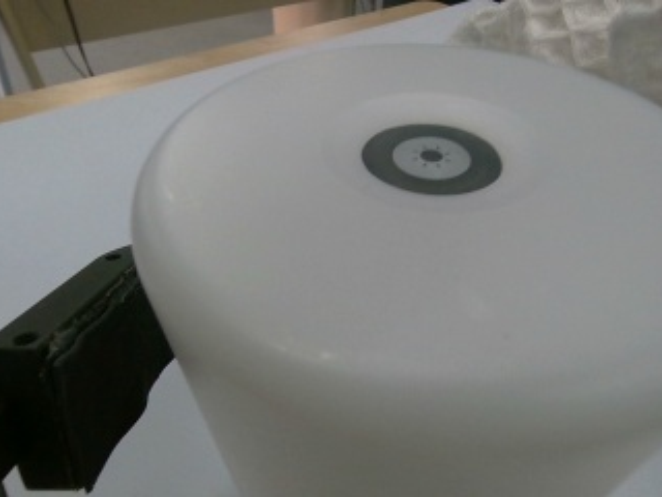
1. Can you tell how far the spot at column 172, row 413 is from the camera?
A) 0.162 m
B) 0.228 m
A)
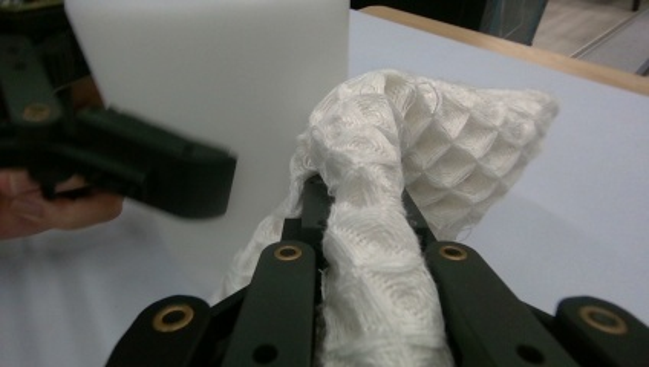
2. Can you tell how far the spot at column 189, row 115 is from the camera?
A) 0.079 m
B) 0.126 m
B)
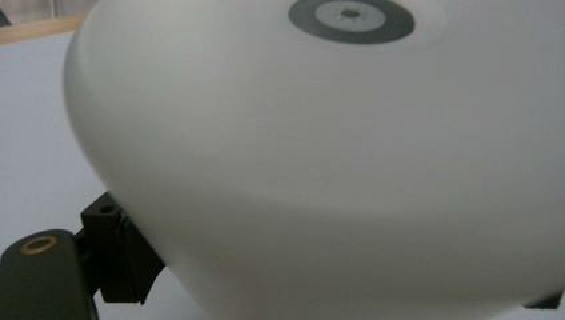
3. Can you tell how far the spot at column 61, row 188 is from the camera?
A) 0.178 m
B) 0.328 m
A)
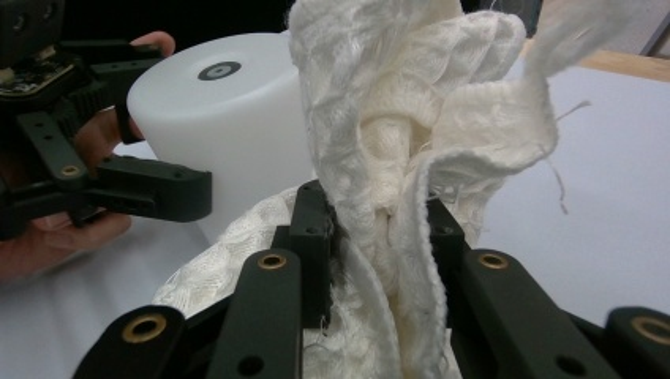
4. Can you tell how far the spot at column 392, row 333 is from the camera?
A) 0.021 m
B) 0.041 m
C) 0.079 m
C)
